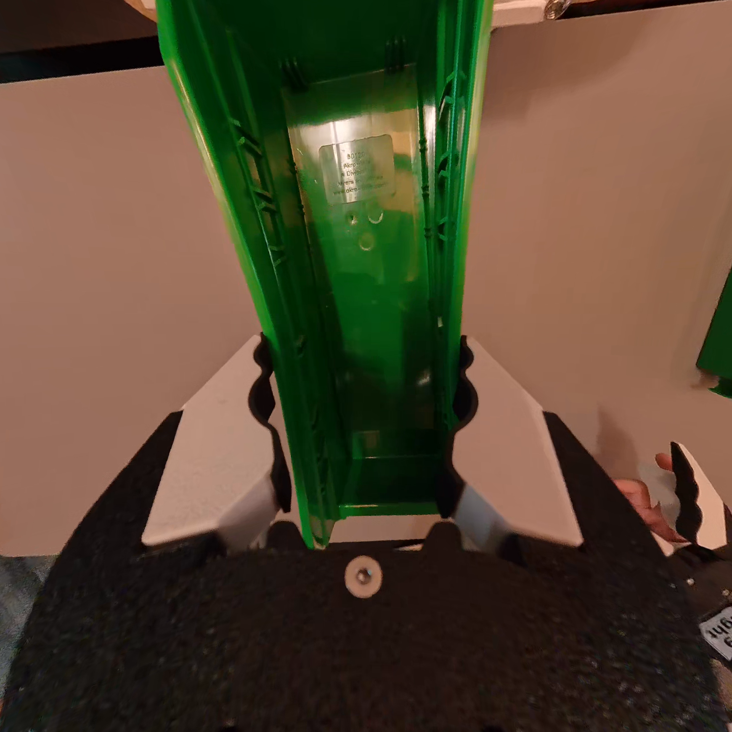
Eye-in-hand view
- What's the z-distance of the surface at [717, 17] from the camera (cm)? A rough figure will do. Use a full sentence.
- Relative to the camera, the surface at [717, 17] sits at a depth of 26 cm.
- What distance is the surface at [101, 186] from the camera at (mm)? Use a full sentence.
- Relative to the camera, the surface at [101, 186] sits at a depth of 310 mm.
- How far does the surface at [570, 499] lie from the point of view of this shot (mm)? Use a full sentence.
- The depth of the surface at [570, 499] is 66 mm.
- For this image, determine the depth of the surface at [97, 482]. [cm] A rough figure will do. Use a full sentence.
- The surface at [97, 482] lies at roughly 43 cm from the camera.
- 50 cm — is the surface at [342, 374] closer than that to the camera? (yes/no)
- yes
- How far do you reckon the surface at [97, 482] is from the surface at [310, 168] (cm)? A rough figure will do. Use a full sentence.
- In the real scene, the surface at [97, 482] and the surface at [310, 168] are separated by 51 cm, point to point.
